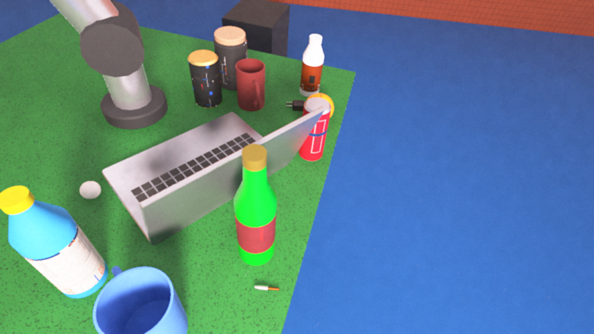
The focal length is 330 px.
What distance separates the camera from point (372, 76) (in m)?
2.33

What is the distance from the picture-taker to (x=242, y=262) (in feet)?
1.78

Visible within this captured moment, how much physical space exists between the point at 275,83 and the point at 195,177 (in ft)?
1.81

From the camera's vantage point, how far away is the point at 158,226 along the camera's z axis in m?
0.48

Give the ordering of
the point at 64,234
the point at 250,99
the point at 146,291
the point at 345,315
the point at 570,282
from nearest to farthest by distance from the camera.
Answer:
the point at 64,234, the point at 146,291, the point at 250,99, the point at 345,315, the point at 570,282

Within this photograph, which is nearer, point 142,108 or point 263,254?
point 263,254

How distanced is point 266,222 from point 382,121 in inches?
65.46

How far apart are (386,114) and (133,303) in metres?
1.83

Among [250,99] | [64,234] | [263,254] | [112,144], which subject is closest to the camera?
[64,234]

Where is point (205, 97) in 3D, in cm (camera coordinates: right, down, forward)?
(-21.5, -16.5, 77.9)

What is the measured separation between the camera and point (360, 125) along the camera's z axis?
6.373 ft

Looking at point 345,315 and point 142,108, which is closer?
point 142,108

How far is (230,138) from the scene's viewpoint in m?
0.72

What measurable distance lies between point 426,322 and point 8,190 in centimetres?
127.1

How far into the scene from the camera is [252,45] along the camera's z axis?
1953 mm

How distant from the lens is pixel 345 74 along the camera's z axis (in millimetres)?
964

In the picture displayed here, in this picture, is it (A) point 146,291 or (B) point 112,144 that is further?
(B) point 112,144

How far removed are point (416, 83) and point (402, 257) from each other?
1403 mm

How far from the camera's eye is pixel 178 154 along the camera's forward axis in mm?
679

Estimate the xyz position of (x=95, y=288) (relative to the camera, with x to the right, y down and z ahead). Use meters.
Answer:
(-0.299, 0.180, 0.489)

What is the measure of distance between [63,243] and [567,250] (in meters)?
1.84

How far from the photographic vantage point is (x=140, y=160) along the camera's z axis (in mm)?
660

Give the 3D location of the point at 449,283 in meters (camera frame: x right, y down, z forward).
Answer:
(0.606, 0.464, 1.309)
